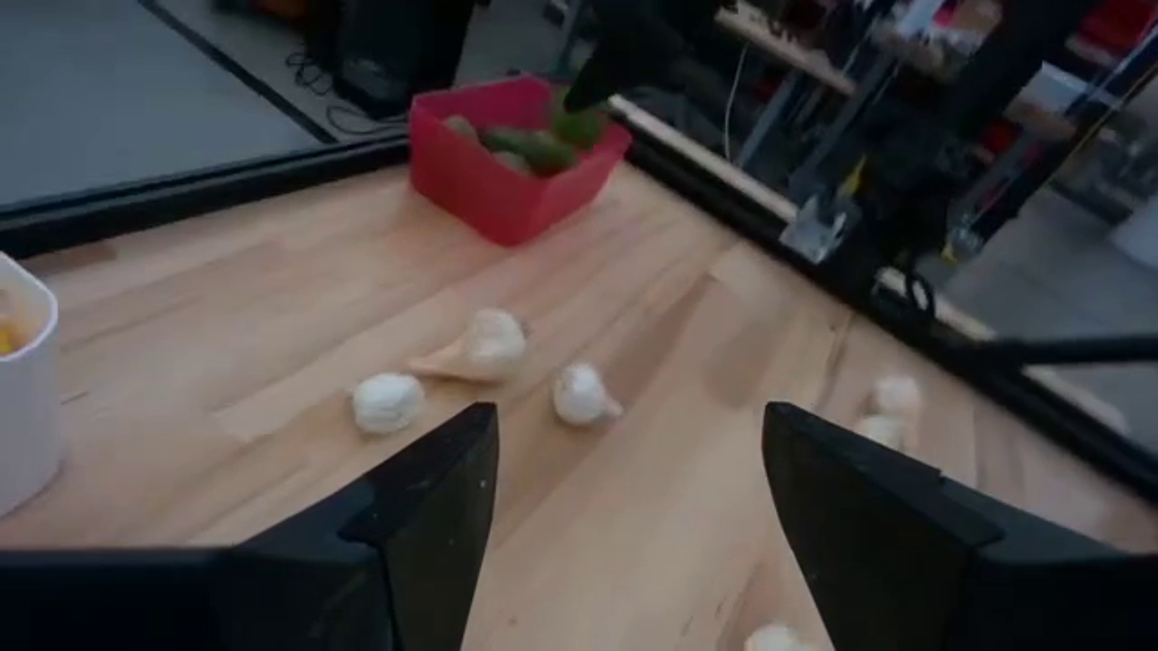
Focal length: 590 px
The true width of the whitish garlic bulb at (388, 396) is 4 centimetres.
